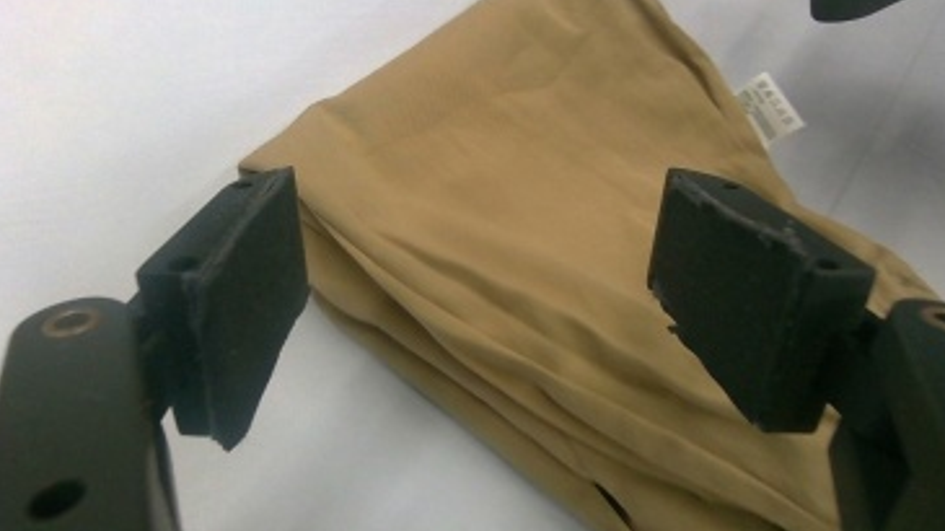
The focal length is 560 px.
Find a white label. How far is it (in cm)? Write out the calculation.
Pixel: (770, 107)
Edges: (751, 78), (785, 136)
Apparent span = √((785 - 751)² + (136 - 78)²) = 67 px
Actual span ≈ 2.7 cm
Distance = focal length · actual span / apparent span = 560 · 2.7 / 67 = 22.6 cm
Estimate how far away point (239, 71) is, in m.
0.21
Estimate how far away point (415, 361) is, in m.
0.17
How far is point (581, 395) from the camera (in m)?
0.15
